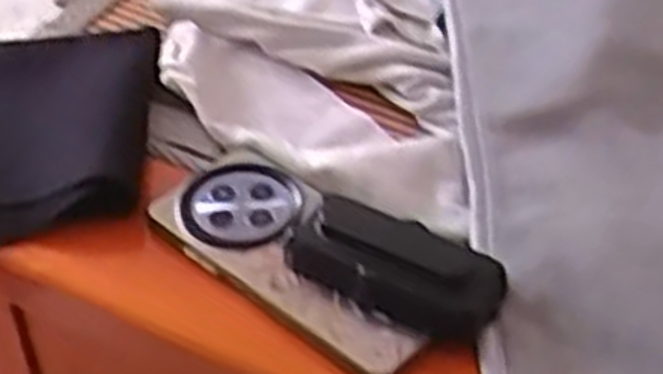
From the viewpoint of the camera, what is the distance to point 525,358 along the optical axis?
501 mm

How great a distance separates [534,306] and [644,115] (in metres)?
0.151

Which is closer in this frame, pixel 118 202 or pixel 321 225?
pixel 321 225

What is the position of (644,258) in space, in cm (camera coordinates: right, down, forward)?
(15.7, 3.6, 52.4)

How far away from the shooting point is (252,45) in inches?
27.47

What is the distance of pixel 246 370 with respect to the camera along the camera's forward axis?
1.694ft

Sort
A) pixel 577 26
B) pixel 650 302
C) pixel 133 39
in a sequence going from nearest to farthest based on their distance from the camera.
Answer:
pixel 650 302 → pixel 577 26 → pixel 133 39

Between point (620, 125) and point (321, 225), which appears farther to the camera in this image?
point (620, 125)

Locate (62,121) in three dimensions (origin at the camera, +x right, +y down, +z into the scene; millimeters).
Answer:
(-169, -41, 662)

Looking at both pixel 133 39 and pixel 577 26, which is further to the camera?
pixel 133 39

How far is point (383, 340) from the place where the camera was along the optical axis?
0.505 metres

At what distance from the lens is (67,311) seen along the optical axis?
56.4 cm

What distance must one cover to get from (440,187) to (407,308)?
0.094 m

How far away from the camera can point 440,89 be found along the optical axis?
640 millimetres

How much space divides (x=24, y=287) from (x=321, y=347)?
0.174 meters

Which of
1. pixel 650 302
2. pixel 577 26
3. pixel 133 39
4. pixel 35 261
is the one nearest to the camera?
pixel 650 302

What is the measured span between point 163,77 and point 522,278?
0.265 metres

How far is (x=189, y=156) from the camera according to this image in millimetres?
629

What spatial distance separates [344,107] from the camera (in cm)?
65.6

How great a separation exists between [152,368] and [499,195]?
8.15 inches

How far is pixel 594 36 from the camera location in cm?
63.0

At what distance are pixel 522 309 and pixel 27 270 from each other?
10.29 inches

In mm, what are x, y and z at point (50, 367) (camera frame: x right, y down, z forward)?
(-172, 110, 640)
